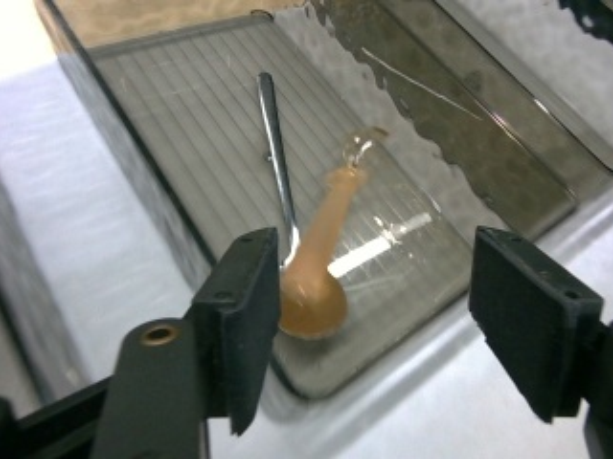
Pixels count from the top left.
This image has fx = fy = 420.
[request] What's the additional depth of the metal spoon @ (272,144) compared with the wooden spoon @ (318,274)?
1. 1.1 inches
2. 2.3 inches
3. 4.6 inches
[reply] 2
[request] what is distance of the bin floor @ (196,123) to the camera
1. 10.2 inches
2. 17.3 inches
[reply] 1
[request] Please identify which of point (340,337) and point (227,408) is nearest the camera.
1. point (227,408)
2. point (340,337)
[reply] 1
[request] Is point (456,153) out past 3.6 inches from the camera?
1. No
2. Yes
[reply] 2
[request] Is point (399,437) farther from the camera than point (510,102)?
1. No
2. Yes
[reply] 1
[request] camera to point (96,77) distance pls
1. 21.8 inches
2. 11.9 inches
3. 6.5 inches
[reply] 3
[request] What's the distance from my viewpoint to point (89,310)?
1. 12.7 inches
2. 7.7 inches
3. 20.9 inches
[reply] 2
[request] Distance between the bin floor @ (196,123) and point (510,102) please
1. 1.6 inches
2. 7.2 inches
3. 15.0 inches
4. 3.4 inches
[reply] 2
